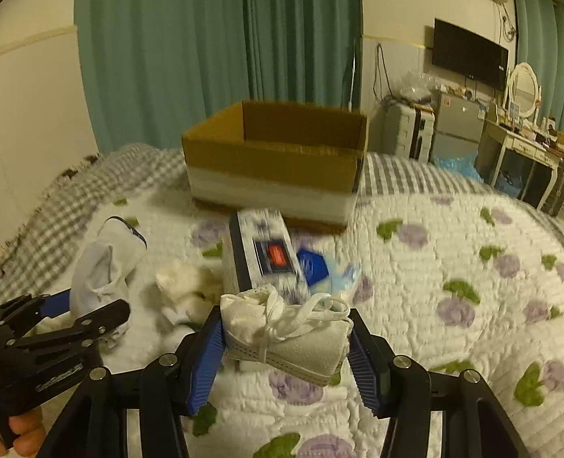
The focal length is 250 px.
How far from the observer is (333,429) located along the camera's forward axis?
0.465 feet

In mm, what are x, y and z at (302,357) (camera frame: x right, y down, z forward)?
(8, 50, 88)

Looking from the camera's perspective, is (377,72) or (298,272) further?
(377,72)

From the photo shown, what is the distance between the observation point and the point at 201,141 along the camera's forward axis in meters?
0.262

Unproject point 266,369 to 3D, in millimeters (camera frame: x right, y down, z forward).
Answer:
(-14, 118, 188)

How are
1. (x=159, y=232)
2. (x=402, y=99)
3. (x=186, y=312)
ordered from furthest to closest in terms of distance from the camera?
(x=402, y=99) → (x=159, y=232) → (x=186, y=312)

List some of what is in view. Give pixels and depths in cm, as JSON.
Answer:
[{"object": "tissue box", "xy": [263, 255], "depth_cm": 18.1}, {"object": "bed", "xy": [448, 299], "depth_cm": 21.3}, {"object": "tissue pack", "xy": [326, 268], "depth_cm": 23.6}, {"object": "cardboard box", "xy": [273, 166], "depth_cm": 25.8}, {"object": "plush toy", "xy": [186, 283], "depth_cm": 21.9}]

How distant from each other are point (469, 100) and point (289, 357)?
6.265ft

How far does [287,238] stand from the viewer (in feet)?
0.651

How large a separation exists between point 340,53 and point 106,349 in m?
2.135

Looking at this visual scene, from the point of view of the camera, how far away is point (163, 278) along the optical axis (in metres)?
0.220

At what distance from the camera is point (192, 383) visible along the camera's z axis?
6.0 cm

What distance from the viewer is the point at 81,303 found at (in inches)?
5.54

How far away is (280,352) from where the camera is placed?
91 mm

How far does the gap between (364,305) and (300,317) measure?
15.2cm

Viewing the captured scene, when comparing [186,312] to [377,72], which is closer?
[186,312]

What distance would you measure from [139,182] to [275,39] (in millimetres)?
1842

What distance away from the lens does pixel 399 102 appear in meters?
1.448
